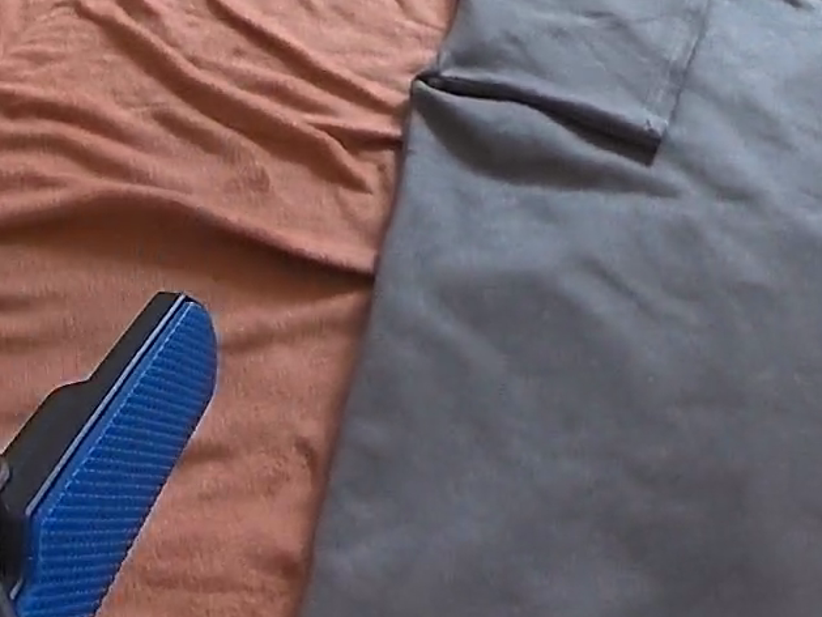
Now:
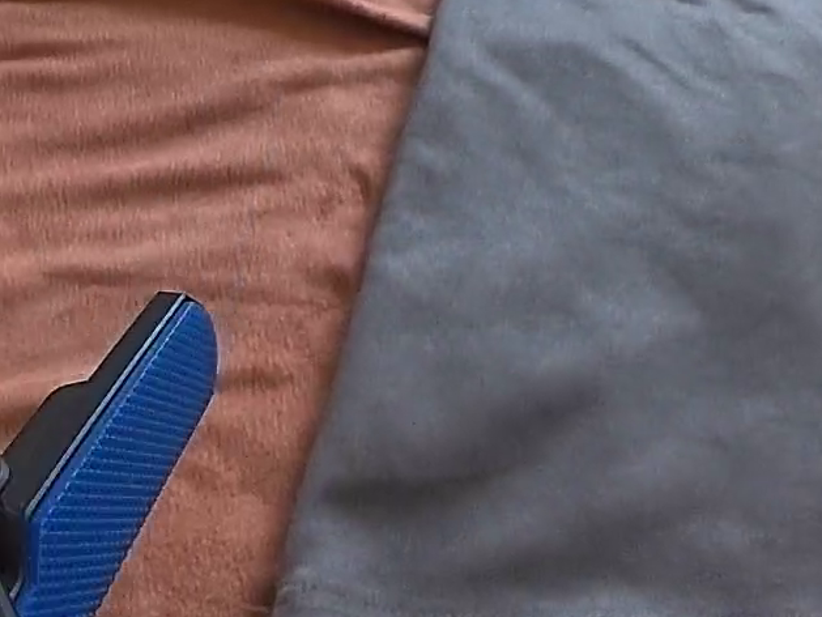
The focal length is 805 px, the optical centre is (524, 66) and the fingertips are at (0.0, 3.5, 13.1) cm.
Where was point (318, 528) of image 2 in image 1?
out of view
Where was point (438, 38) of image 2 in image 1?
[383, 284]
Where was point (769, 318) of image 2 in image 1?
[726, 577]
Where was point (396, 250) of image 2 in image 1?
[341, 544]
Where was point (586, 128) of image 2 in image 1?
[540, 382]
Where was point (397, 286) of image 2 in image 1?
[342, 586]
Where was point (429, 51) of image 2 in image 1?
[374, 299]
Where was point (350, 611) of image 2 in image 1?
out of view
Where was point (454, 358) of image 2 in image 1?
out of view
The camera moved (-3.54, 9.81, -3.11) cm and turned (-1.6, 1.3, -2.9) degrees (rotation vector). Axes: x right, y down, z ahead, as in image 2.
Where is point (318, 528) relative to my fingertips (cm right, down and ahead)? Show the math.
Match in image 1: out of view, so can't triangulate
Estimated depth ~ 20.4 cm
Right of the camera ~ -6.1 cm
Down from the camera ~ 13.6 cm
From the fingertips = (right, down, depth) - fingertips = (-6.1, 13.6, 20.4) - (0.0, 3.5, 13.1) = (-6.1, 10.1, 7.3) cm
Would closing now pinch that exact spot? no
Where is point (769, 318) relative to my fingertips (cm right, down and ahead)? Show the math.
Match in image 1: (726, 577)
Lens distortion: too large to triangulate
Estimated depth ~ 30.4 cm
Right of the camera ~ 9.9 cm
Down from the camera ~ 10.2 cm
From the fingertips = (right, down, depth) - fingertips = (9.9, 10.2, 30.4) - (0.0, 3.5, 13.1) = (9.9, 6.7, 17.3) cm
Would closing now pinch that exact spot? no
